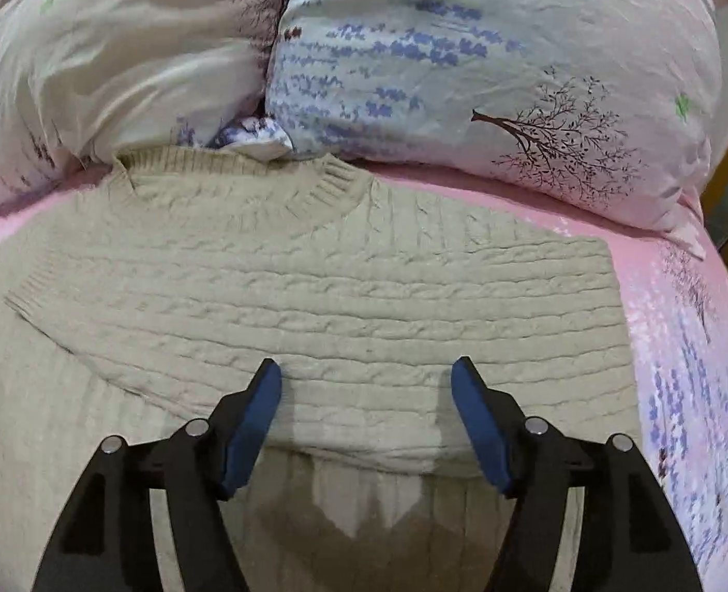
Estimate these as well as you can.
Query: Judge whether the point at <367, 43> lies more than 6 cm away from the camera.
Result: Yep.
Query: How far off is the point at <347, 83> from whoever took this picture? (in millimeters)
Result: 165 mm.
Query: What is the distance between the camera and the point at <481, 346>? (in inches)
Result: 5.4 in.
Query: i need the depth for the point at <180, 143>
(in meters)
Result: 0.192 m.
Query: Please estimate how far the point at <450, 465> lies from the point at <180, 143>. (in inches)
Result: 10.4 in.
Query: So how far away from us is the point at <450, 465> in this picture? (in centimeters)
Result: 10.8 cm.
